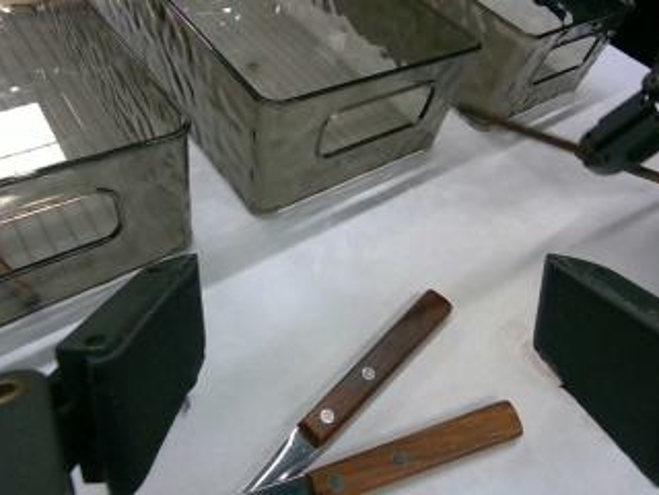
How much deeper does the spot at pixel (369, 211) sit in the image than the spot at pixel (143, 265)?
~2.1 in
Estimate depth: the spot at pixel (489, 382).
~8.5 in
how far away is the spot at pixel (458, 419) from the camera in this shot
~7.5 in
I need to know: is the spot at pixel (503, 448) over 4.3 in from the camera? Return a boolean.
true
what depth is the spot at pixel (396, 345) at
~8.2 in
